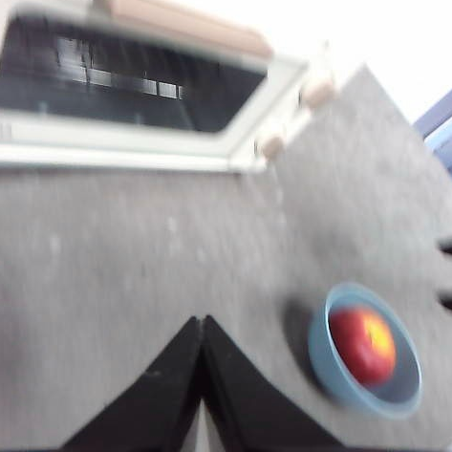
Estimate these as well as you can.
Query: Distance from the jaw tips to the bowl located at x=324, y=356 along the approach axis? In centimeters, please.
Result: 23.1 cm
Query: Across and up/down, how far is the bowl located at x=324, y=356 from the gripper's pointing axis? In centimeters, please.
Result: 11.2 cm right, 18.7 cm down
